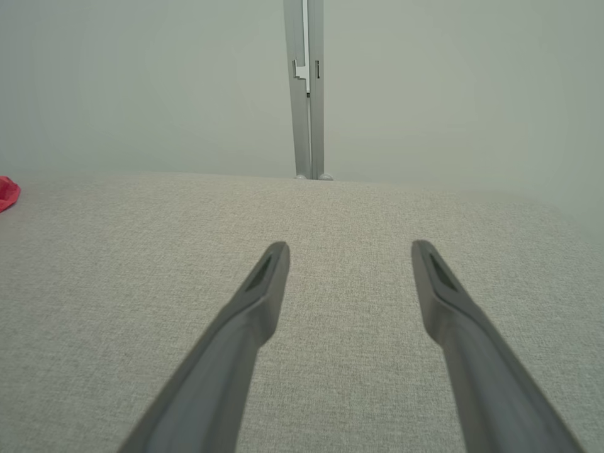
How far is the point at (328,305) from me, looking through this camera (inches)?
10.5
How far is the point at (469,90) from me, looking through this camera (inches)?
24.3
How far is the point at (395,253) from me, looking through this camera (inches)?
12.4
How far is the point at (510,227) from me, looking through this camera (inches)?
14.0
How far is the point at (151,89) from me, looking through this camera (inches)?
27.9
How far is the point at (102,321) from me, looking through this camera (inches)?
10.5
